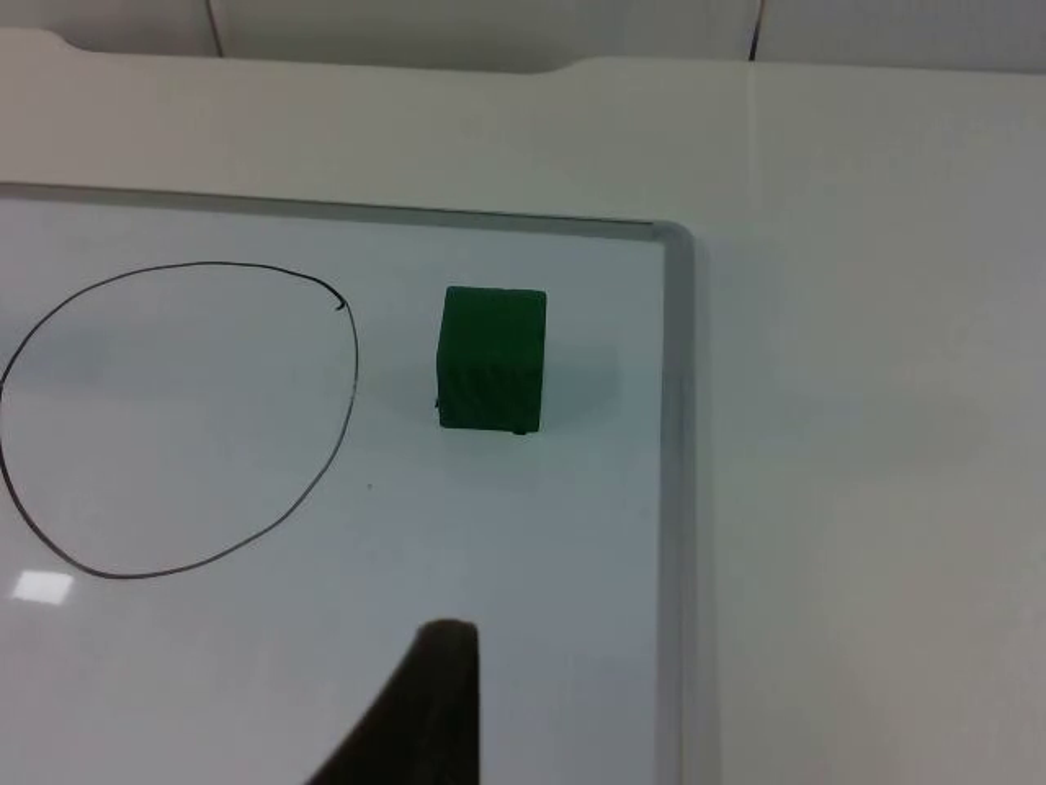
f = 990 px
Input: Give me the width of the green cube, please. I need it in mm. Reply in plain English.
Output: The real width of the green cube is roughly 48 mm.
Input: From this vantage point, how far off is the green cube? I need it in mm. Reply in plain English.
Output: The green cube lies at roughly 447 mm from the camera.
Input: length the green cube please
I need it in mm. Reply in plain English.
Output: The longest measurement of the green cube is around 67 mm.
